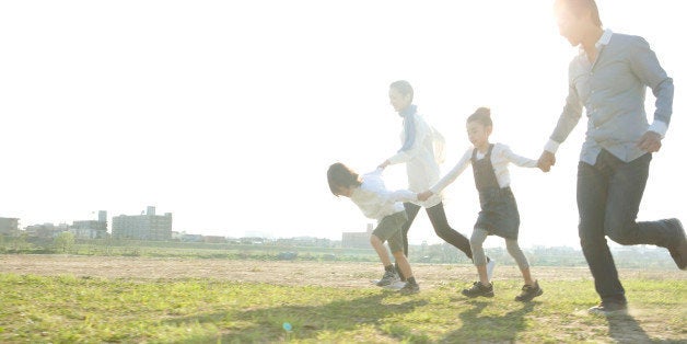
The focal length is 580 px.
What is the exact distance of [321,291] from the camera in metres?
6.82

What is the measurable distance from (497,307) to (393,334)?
1935 mm

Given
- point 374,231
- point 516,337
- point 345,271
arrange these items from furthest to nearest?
point 345,271
point 374,231
point 516,337

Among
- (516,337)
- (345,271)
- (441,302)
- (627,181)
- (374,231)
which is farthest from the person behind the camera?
(345,271)

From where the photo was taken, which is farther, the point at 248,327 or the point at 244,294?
the point at 244,294

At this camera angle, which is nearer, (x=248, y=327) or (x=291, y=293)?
(x=248, y=327)

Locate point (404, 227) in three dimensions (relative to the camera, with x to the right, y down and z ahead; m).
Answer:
(0.84, 0.77, 8.02)

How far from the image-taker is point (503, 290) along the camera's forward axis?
8523 mm

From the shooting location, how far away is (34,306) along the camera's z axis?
495 cm

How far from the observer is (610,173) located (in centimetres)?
473

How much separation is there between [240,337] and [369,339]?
811mm

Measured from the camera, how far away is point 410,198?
660 centimetres

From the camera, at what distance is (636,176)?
4.53 meters

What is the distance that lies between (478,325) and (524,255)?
2.32 meters

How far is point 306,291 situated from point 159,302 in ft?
6.40

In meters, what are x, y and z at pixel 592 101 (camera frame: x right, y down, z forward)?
(2.13, -0.60, 4.93)

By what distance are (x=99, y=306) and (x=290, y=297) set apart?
186 centimetres

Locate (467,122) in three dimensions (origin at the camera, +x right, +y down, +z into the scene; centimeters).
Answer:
(138, -55, 641)

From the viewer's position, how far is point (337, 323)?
167 inches

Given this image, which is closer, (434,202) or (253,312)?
(253,312)

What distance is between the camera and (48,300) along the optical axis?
5.37 metres

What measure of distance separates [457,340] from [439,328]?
46 cm

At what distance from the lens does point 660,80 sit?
15.0ft
